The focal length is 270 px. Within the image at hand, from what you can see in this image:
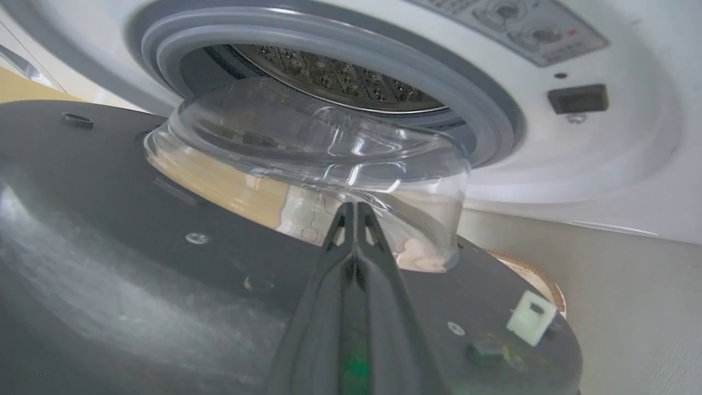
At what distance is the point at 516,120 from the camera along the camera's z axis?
166mm

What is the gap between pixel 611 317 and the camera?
429 millimetres

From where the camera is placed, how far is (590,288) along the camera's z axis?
458 mm

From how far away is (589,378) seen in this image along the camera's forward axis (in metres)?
0.43

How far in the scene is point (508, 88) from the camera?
0.14 metres

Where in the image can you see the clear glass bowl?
[307,148]

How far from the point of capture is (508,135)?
186 mm

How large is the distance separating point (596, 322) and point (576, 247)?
12.9 cm

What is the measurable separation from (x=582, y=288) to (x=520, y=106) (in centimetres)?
49.9

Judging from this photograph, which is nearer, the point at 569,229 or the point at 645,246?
the point at 645,246

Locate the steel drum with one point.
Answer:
(329, 77)

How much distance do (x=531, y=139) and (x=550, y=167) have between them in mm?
60

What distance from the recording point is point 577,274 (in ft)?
1.56

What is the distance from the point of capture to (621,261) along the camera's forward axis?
0.43m

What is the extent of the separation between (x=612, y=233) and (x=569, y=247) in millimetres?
69

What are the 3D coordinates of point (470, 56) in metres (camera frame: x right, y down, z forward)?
(0.055, -0.062, 0.120)

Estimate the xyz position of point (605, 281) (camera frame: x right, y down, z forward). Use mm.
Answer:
(438, 150, 445)

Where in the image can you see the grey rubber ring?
[439, 82]
